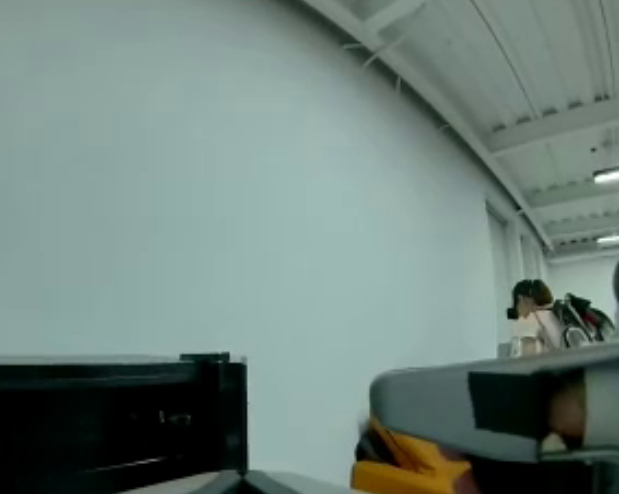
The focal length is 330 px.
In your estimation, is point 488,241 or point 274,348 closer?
point 274,348

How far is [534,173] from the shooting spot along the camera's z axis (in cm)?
408.4

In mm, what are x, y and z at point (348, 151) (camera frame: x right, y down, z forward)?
(204, -486, 1719)

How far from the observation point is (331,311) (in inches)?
53.24

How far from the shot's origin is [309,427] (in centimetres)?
113.2

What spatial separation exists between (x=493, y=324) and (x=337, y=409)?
2.356m

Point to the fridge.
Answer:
(103, 431)

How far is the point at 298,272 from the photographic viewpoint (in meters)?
1.270

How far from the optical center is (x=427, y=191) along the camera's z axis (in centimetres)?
231.9

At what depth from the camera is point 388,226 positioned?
71.74 inches

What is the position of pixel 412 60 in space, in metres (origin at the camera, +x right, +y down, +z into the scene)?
(0.770, -1.379, 2.364)

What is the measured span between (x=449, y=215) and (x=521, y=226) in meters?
3.151

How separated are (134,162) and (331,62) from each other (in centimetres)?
138.5

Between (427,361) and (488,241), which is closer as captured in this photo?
(427,361)

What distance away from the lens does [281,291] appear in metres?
1.184

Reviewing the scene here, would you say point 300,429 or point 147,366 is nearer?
point 147,366

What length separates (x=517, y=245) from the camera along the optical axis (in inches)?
177.87

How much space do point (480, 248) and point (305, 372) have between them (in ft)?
8.018
